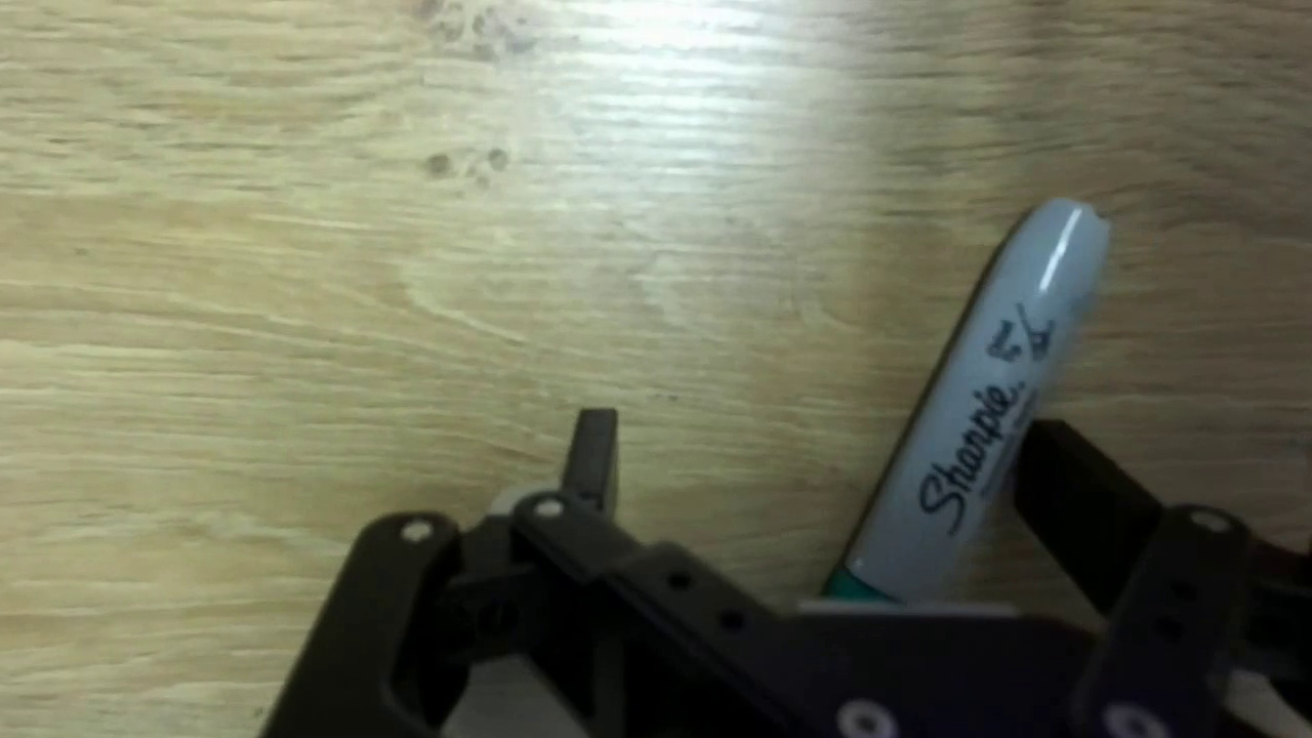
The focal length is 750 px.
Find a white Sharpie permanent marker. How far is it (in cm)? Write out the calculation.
Location: (954, 454)
Endpoints: (931, 386), (1023, 433)
Apparent size = sqrt((1023 - 931)^2 + (433 - 386)^2) = 103 px
True size ≈ 2.0 cm
Distance from the camera = focal length * true size / apparent size = 750 * 2.0 / 103 = 14.6 cm
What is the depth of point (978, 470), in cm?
15.2
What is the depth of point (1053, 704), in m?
0.081
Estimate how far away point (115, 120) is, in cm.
14.3
